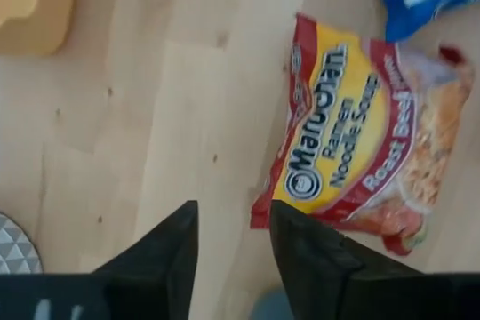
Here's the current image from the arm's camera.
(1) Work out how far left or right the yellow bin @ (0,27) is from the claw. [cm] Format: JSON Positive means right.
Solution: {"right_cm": -13.3}
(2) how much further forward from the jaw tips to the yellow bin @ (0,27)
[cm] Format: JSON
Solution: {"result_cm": 8.4}
